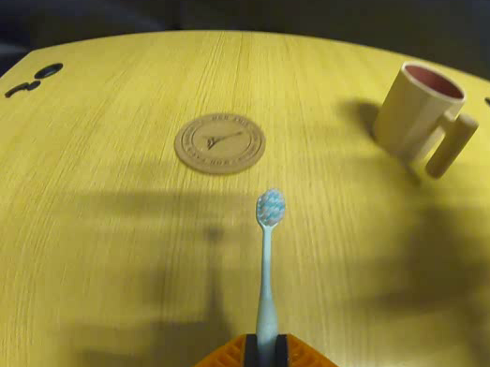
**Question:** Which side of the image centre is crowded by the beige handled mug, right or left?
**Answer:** Right.

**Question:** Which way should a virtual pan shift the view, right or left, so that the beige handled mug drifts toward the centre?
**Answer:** Right.

